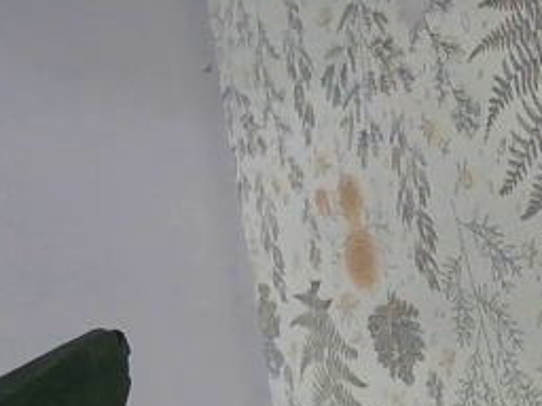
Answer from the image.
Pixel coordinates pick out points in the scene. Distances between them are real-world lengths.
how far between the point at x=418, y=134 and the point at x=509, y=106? Roughly 0.078m
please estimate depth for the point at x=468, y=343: Roughly 0.453m
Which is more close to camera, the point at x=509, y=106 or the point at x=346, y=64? The point at x=509, y=106
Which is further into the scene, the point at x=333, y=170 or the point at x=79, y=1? The point at x=79, y=1
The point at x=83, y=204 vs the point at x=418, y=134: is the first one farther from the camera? Yes
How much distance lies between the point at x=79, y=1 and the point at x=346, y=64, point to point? Roughly 0.264m
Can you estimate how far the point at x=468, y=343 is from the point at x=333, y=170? Roughly 0.165m
